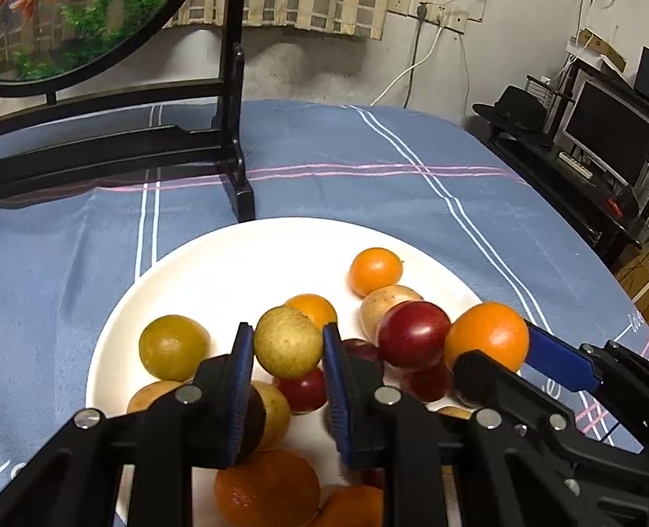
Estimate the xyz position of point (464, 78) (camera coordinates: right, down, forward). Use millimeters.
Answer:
(544, -672, 1048)

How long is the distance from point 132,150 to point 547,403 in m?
0.35

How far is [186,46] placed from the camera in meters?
0.70

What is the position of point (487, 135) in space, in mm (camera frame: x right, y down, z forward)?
(648, -481, 1143)

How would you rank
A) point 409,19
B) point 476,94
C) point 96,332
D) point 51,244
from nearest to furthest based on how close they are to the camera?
1. point 96,332
2. point 51,244
3. point 409,19
4. point 476,94

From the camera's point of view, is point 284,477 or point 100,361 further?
point 100,361

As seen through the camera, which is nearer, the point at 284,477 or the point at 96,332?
the point at 284,477

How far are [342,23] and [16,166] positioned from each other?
0.81 metres

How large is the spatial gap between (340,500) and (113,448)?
0.10m

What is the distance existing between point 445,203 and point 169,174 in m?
0.30

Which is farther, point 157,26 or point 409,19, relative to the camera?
point 409,19

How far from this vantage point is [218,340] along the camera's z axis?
7.89 inches

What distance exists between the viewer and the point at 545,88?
1.01m

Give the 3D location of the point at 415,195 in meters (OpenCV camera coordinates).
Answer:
(0.099, -0.072, 0.350)

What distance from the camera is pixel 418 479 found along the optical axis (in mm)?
56

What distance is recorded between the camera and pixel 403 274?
25.3cm

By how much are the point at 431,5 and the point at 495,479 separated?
120.8cm

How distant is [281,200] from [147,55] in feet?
2.42

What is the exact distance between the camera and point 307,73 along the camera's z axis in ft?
2.91

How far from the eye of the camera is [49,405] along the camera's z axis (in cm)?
14.0

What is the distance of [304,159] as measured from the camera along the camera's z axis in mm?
367

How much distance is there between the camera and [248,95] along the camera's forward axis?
2.877 feet

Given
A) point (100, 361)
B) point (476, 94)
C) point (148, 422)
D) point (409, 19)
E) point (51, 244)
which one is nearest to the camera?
point (148, 422)
